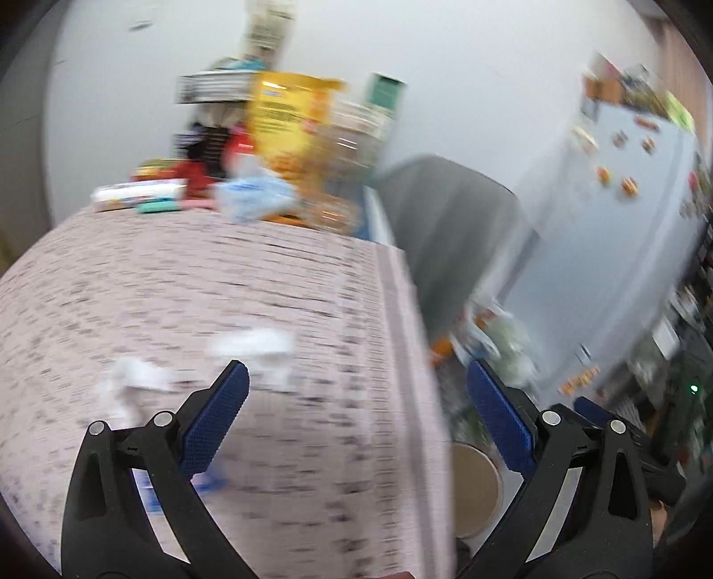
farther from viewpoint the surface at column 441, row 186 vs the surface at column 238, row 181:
The surface at column 441, row 186
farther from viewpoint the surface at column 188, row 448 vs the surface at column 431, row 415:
The surface at column 431, row 415
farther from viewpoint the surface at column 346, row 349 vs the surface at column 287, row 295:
The surface at column 287, row 295
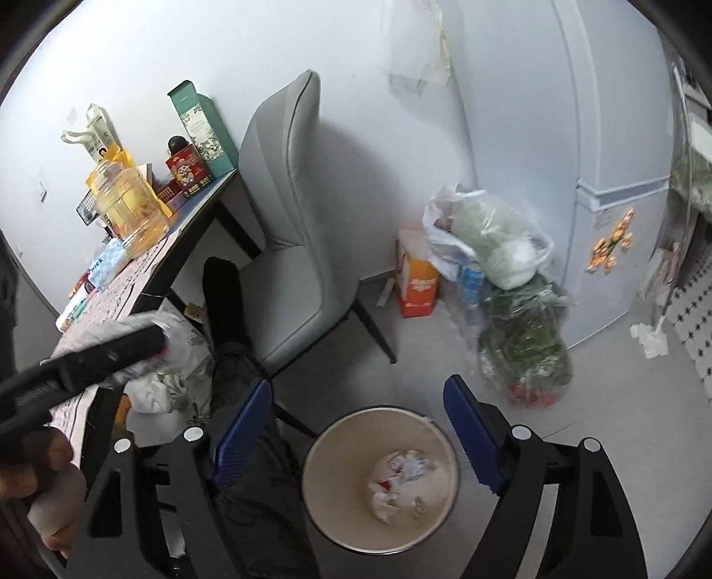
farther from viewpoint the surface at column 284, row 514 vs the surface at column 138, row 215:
The surface at column 138, row 215
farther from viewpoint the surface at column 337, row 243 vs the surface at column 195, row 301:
The surface at column 195, row 301
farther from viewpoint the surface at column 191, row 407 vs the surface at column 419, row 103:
The surface at column 191, row 407
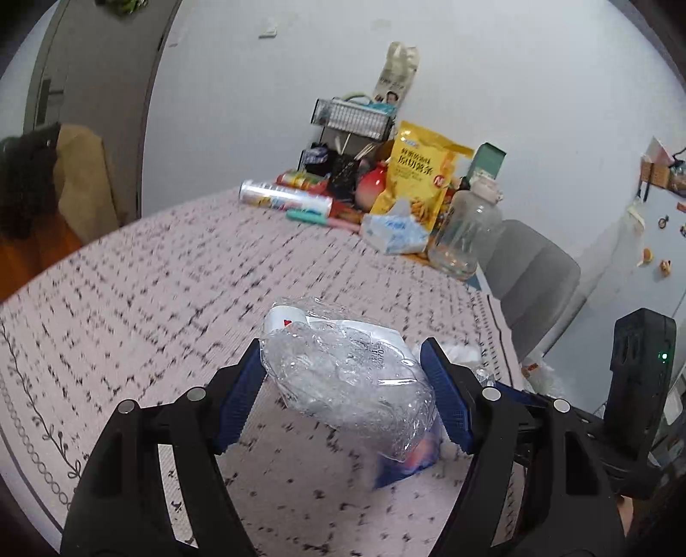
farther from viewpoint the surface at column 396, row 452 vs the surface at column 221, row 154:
The surface at column 221, row 154
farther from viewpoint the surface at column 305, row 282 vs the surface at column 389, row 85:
The surface at column 389, row 85
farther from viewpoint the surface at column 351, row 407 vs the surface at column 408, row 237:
The surface at column 408, row 237
